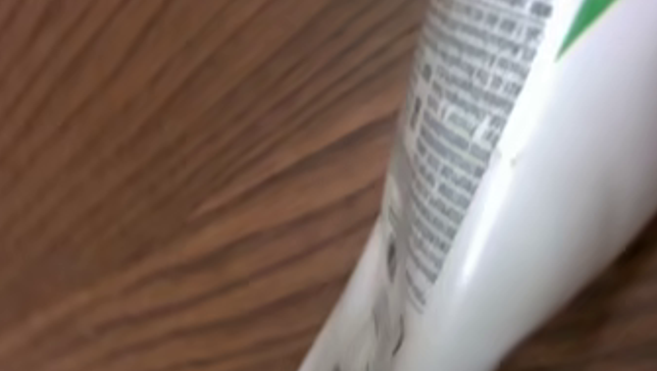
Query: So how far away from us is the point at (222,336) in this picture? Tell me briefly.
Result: Around 169 millimetres.
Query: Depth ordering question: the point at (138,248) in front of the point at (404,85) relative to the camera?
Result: No.
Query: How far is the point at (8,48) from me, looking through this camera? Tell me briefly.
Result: I'd say 200 millimetres.
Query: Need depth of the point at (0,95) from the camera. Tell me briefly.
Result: The depth is 206 millimetres.
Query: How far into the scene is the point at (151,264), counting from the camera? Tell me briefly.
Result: The point at (151,264) sits about 180 millimetres away.
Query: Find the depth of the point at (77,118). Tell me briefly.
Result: I'd estimate 188 millimetres.
